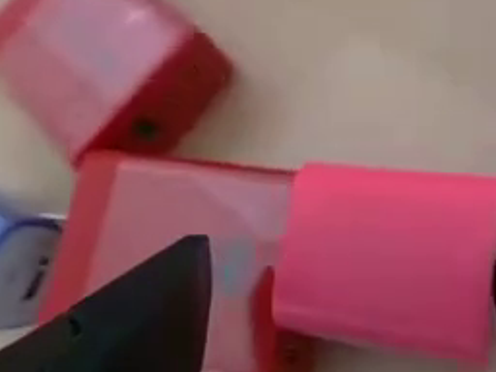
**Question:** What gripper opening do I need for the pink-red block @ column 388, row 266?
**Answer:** About 3.6 centimeters.

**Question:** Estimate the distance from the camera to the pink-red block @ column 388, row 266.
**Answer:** About 10.4 centimeters.

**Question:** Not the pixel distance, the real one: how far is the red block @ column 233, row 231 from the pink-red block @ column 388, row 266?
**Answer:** About 3.3 centimeters.

